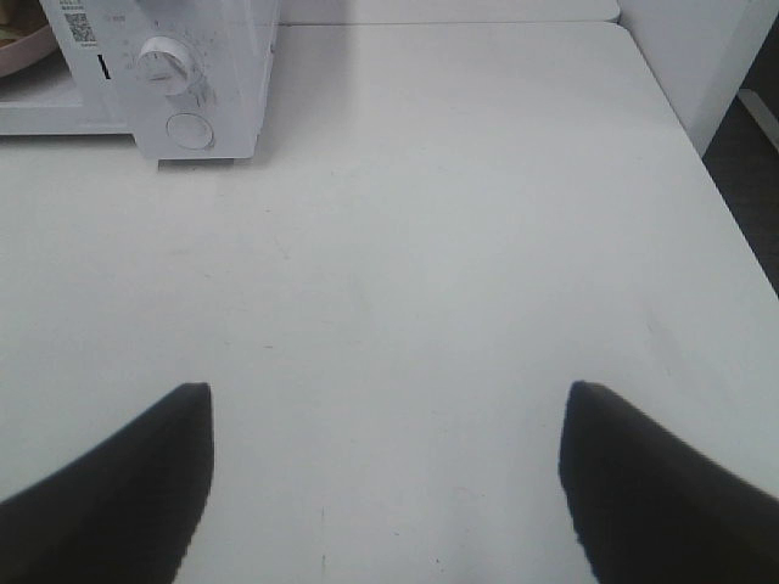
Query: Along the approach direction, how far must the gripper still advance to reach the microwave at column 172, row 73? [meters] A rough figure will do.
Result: The microwave at column 172, row 73: 0.35m.
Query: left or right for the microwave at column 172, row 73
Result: Left, no doubt.
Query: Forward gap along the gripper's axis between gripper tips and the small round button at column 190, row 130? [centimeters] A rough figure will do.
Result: The small round button at column 190, row 130 is 40cm ahead.
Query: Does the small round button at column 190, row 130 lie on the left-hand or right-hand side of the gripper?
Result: I'm going with left.
